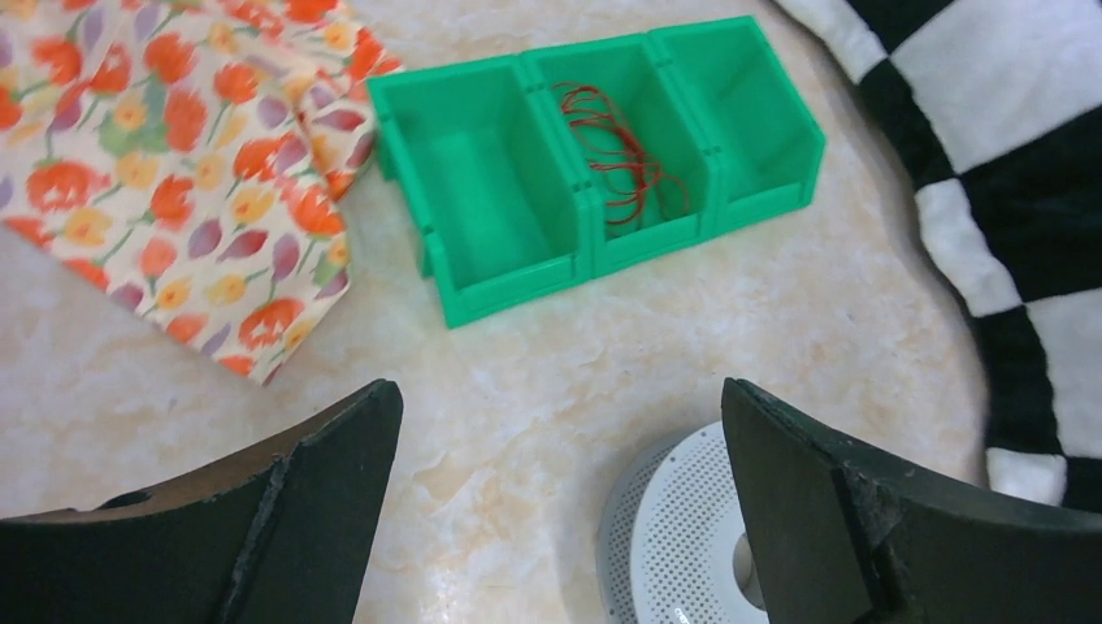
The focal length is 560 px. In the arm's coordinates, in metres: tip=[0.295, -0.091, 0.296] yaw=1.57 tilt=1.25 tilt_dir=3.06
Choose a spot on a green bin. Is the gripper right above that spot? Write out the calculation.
Green bin: at (508, 293)
Going straight down, the gripper lands at: (464, 476)
Gap right in the image ≈ 0.022 m
Gap up in the image ≈ 0.128 m
Image right, in the arm's axes = (cos(yaw), sin(yaw)) = (cos(1.57), sin(1.57)) = (0.001, 1.000)
Image up, in the arm's axes = (-sin(yaw), cos(yaw)) = (-1.000, 0.001)
Move = gap right × image right + gap up × image up = 0.022 × (0.001, 1.000) + 0.128 × (-1.000, 0.001) = (-0.128, 0.022) m
Goal = tip + move = (0.295, -0.091) + (-0.128, 0.022) = (0.167, -0.069) m
Length of the move = √((-0.128)² + 0.022²) = 0.130 m
Lined up (within 0.02 m)? 0.130 ≥ 0.02, so no
